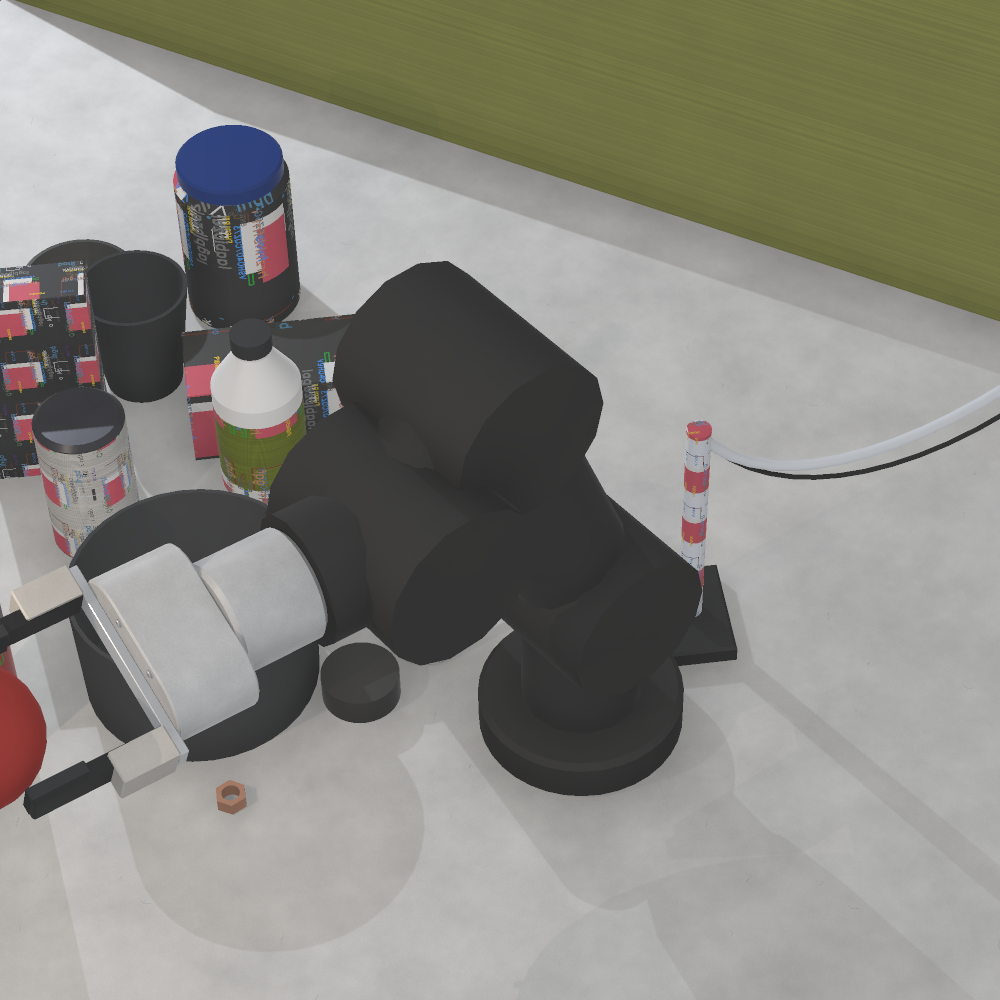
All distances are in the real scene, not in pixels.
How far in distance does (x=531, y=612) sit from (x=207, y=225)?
495 mm

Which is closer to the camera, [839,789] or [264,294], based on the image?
[839,789]

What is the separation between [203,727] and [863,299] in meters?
0.867

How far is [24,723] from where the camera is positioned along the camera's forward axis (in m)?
1.437

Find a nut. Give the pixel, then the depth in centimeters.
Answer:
(231,790), 184.8 centimeters

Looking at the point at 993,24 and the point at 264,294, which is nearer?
the point at 993,24

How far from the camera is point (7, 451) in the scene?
203.6cm

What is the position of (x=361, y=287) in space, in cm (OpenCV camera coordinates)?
(-11.1, -17.1, 219.6)

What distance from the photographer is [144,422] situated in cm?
209.6

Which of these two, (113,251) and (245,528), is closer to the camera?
(245,528)

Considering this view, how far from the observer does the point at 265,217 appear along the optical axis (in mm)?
2079

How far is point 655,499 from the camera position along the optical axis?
2032 mm

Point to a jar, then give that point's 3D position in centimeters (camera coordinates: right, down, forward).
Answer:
[236,226], at (-20.0, -20.8, 207.3)

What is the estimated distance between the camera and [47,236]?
224.5 cm

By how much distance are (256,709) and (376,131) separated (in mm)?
666

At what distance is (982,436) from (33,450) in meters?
0.715

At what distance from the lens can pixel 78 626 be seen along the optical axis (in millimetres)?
1832

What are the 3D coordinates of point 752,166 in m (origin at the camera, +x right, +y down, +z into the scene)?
(0.201, -0.265, 2.171)

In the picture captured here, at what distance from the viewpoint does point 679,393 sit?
210.8cm
